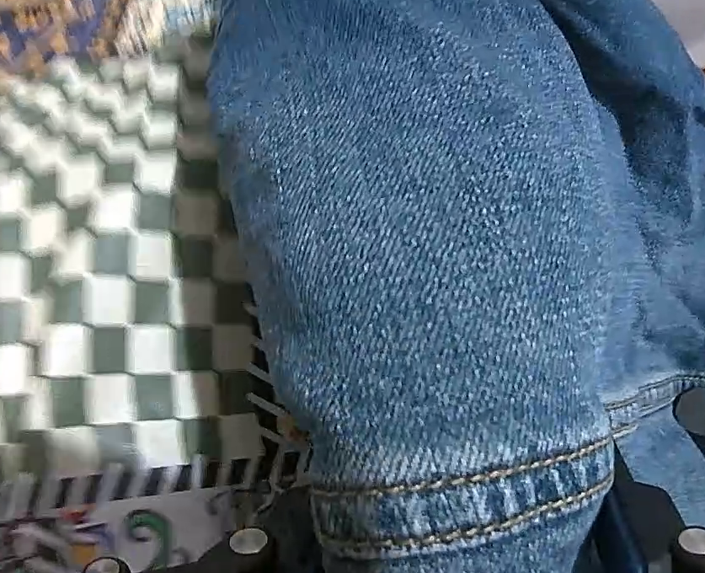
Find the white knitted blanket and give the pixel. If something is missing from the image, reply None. None
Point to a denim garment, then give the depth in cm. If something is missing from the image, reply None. x=439, y=239, 9.7 cm
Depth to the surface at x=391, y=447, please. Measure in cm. 8.6 cm
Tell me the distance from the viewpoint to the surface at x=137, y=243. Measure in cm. 16.0 cm
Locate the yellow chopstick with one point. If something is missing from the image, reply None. None
